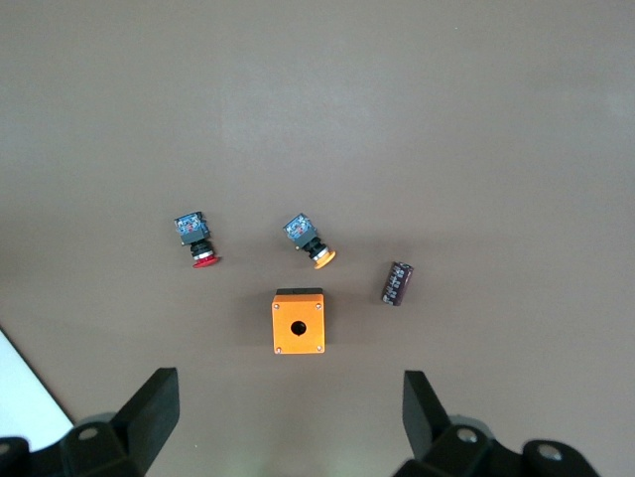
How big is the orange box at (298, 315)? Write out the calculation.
Physical size ≈ 9.3 cm
Edge pixels: (298, 288), (298, 353)
Size in the image = 353 - 288 = 65 px
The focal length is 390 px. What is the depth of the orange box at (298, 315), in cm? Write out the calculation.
Depth = focal length × physical size / size in the image = 390 × 9.3 / 65 = 55.8 cm
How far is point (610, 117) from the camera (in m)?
0.547
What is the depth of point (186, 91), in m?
0.539
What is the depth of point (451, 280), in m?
0.593
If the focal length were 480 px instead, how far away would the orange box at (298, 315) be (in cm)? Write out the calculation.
Depth = focal length × physical size / size in the image = 480 × 9.3 / 65 = 68.7 cm
